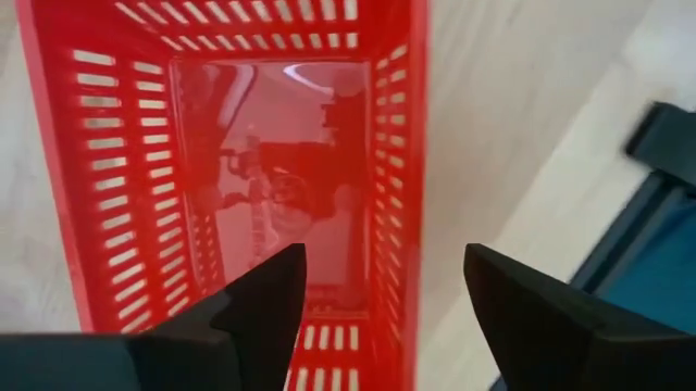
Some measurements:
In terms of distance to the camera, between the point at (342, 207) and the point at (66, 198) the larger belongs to the point at (342, 207).
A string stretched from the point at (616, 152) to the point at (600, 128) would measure 1.4 cm.
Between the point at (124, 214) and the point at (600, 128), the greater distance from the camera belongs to the point at (600, 128).
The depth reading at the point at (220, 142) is 14.4 cm.
